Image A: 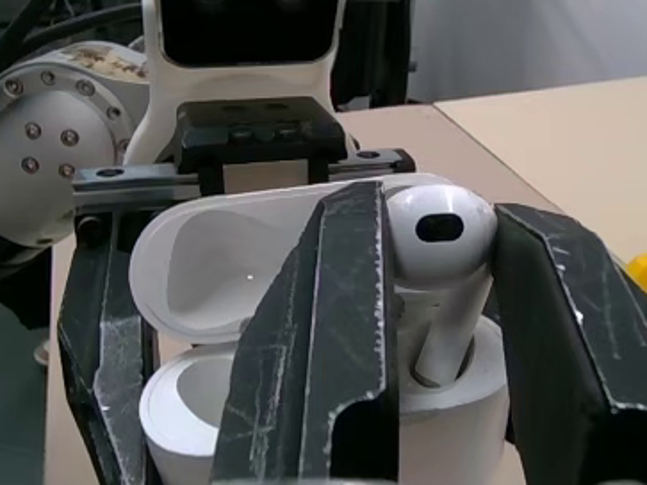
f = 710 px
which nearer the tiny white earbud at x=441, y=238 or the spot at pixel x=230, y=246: the tiny white earbud at x=441, y=238
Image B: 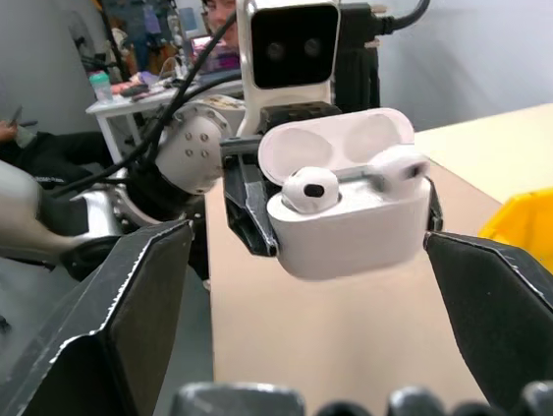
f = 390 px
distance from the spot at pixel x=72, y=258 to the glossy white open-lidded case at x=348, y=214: 10.3 inches
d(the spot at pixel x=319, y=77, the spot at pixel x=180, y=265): 5.2 inches
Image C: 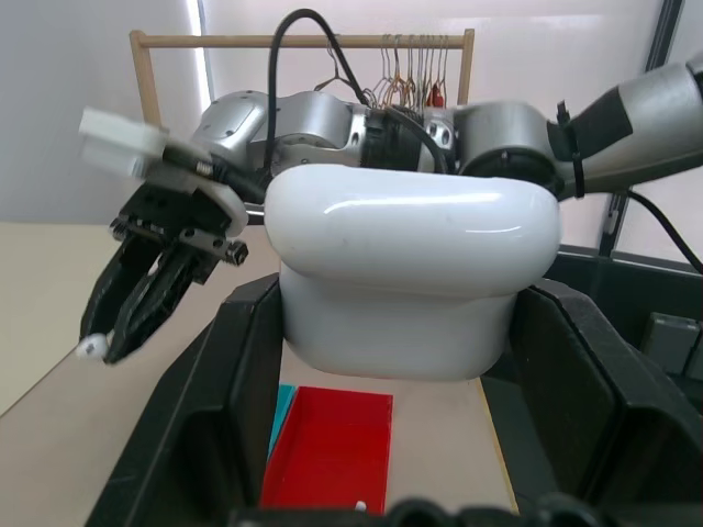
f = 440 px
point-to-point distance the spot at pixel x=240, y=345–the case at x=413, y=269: 1.3 inches
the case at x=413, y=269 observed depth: 3.0 inches
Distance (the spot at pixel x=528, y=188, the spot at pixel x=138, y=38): 45.4 inches
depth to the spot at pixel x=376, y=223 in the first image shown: 3.2 inches
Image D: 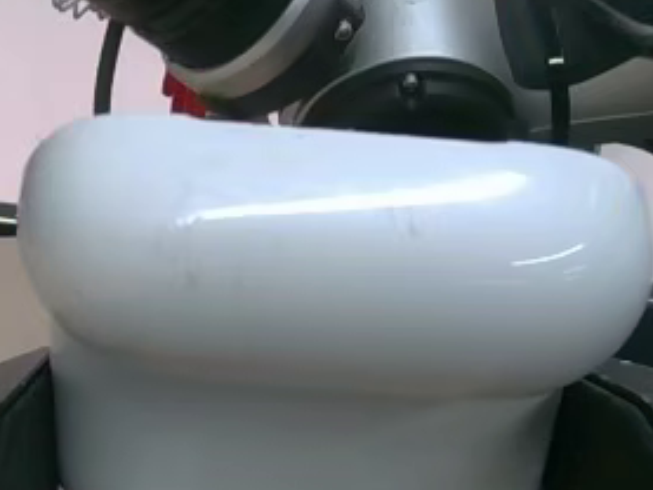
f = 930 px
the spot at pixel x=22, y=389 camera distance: 3.4 inches
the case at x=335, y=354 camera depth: 3.0 inches
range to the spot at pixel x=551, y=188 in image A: 23.8 inches
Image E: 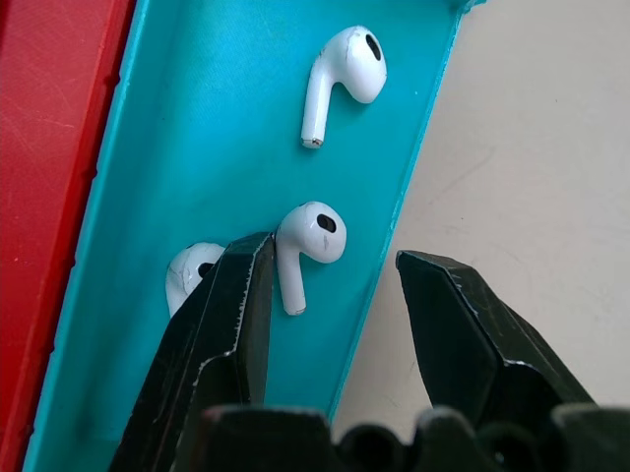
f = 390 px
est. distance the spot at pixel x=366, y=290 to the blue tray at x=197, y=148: 2.5 inches
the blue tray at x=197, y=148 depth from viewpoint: 3.8 inches
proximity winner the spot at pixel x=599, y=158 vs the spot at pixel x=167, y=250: the spot at pixel x=167, y=250
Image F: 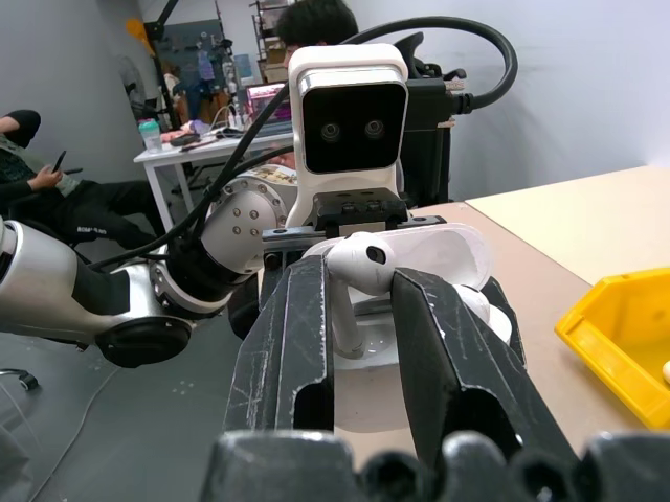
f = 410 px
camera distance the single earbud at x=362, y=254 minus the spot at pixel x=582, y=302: -10.1 inches
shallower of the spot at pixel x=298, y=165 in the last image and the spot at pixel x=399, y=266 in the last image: the spot at pixel x=399, y=266 in the last image
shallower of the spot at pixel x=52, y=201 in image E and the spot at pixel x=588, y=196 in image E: the spot at pixel x=52, y=201 in image E
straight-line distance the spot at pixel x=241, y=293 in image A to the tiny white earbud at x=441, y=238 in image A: 1.7 inches
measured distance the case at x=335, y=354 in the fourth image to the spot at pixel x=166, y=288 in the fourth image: 0.6 inches
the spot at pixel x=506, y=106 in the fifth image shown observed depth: 4.6 inches
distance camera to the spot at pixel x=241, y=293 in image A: 4.8 inches
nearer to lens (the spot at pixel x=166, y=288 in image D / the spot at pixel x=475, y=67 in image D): the spot at pixel x=166, y=288 in image D
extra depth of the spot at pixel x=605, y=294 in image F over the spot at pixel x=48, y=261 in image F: 3.5 inches
